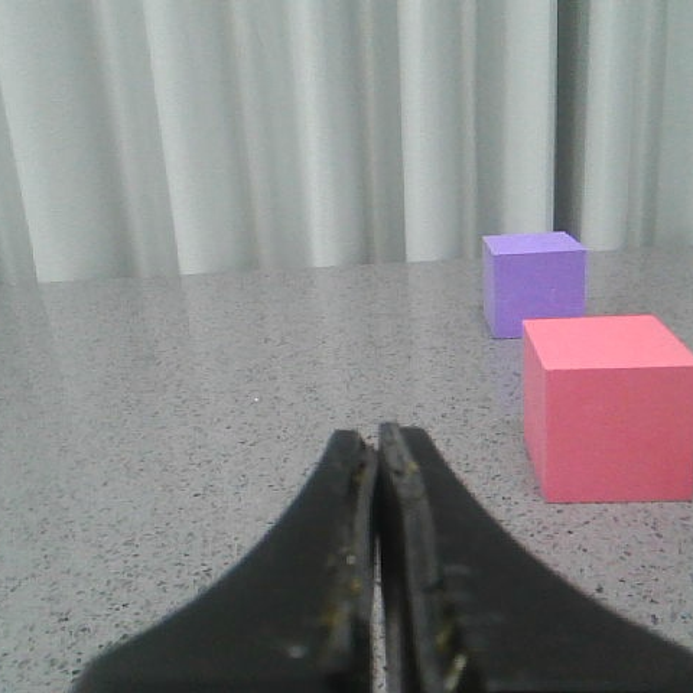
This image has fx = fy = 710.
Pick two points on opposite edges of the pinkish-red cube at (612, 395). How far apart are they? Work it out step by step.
True size ≈ 8.2 cm
Endpoints: (611, 317), (615, 502)
Size in pixels = √((615 − 611)² + (502 − 317)²) = 185 px
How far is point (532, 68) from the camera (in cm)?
66.5
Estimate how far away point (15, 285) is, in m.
0.725
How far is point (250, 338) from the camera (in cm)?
52.0
